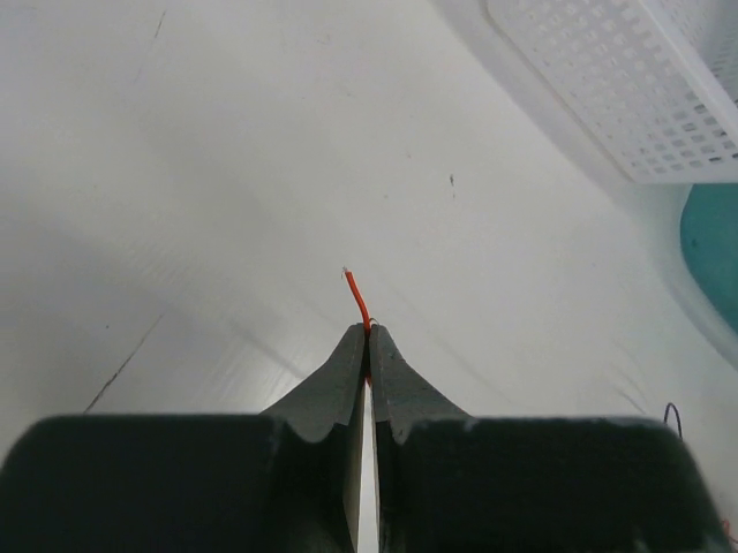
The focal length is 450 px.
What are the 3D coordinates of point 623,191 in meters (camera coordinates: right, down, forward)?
(0.214, -0.083, 0.353)

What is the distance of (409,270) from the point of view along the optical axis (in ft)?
0.885

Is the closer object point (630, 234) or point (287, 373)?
point (287, 373)

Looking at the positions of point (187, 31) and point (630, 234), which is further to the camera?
point (630, 234)

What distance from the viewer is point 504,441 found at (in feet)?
0.101

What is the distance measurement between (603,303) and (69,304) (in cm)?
33.9

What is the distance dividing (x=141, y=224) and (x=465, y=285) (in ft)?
0.612

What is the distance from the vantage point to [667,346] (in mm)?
355

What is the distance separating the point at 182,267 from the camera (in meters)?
0.220

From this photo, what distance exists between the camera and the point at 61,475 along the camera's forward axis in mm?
31

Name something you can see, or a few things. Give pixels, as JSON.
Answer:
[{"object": "hair-thin red-orange wire", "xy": [359, 298]}]

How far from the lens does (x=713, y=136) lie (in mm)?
260

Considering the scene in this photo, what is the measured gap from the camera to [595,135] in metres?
0.331

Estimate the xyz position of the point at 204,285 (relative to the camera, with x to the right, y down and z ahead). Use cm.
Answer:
(-7.6, -0.4, 22.3)

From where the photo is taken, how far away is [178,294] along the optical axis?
0.218 m

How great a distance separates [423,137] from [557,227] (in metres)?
0.121

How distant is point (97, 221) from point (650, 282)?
387 mm

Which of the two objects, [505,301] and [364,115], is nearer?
[364,115]
